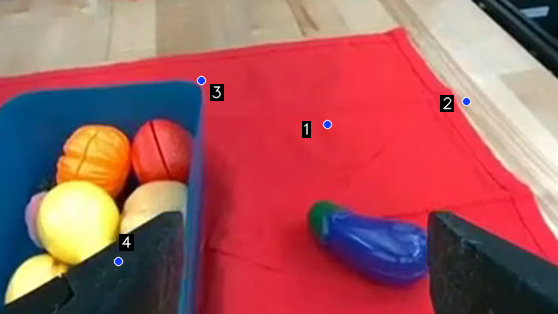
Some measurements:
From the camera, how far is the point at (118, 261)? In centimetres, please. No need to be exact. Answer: approximately 8 centimeters
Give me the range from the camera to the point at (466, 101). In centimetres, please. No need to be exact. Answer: approximately 42 centimeters
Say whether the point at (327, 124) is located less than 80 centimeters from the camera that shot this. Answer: yes
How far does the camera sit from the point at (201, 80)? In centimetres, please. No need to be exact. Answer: approximately 46 centimeters
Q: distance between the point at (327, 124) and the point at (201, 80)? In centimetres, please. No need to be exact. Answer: approximately 12 centimeters
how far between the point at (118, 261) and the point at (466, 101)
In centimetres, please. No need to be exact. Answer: approximately 39 centimeters
